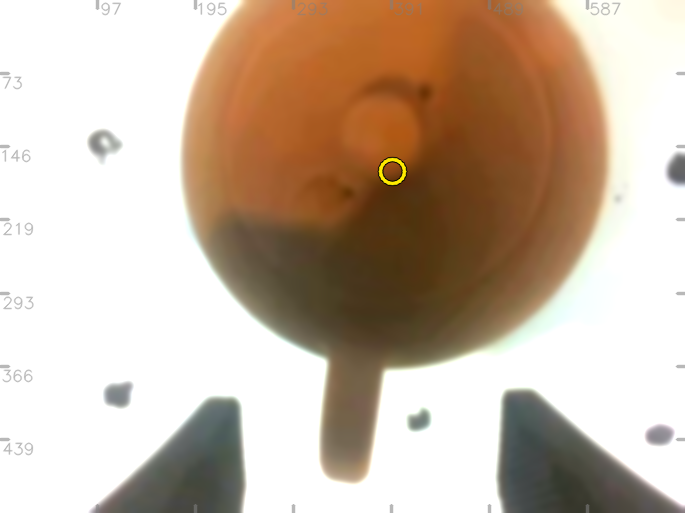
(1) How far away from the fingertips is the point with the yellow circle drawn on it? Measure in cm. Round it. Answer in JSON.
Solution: {"value_cm": 5}
